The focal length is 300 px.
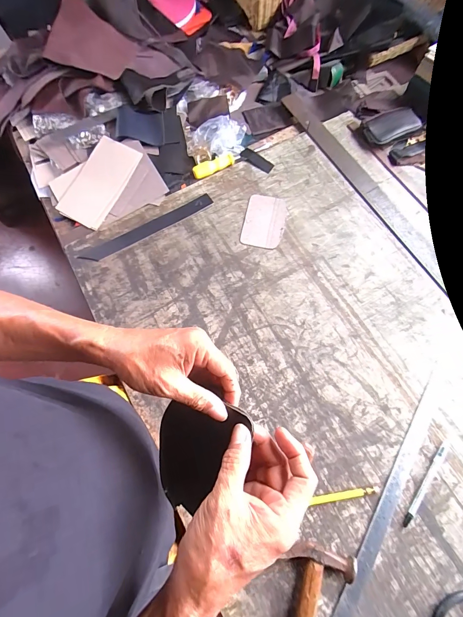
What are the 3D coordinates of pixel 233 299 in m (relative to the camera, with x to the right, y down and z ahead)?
(0.004, -0.017, 0.580)

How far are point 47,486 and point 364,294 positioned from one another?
1.841 feet

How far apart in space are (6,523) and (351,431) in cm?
47.6

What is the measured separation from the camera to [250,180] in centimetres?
68.0

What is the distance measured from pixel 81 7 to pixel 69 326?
972 millimetres

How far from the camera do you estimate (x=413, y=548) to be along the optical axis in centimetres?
44.7

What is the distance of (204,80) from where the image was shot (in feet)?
2.612

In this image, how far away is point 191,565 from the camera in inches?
8.24

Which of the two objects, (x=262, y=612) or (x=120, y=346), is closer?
(x=120, y=346)

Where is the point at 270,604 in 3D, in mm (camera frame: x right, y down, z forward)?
(57, 428, 429)

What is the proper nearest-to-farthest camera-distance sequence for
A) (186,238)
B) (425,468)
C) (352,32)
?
(425,468) → (186,238) → (352,32)

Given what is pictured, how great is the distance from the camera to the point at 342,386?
1.723 ft

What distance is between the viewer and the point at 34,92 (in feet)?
2.508

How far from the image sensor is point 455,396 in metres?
0.518

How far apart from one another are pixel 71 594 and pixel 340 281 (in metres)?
0.567

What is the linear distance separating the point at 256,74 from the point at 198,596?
1.043 m

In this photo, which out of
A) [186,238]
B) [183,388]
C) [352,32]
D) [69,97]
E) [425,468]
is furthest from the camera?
[352,32]

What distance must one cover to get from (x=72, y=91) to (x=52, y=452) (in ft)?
2.840

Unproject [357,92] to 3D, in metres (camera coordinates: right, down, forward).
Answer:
(0.331, -0.569, 0.779)

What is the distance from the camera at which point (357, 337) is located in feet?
1.818

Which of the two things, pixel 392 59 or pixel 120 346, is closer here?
pixel 120 346

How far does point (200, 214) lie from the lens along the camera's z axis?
0.644 m

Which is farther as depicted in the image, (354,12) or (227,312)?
(354,12)
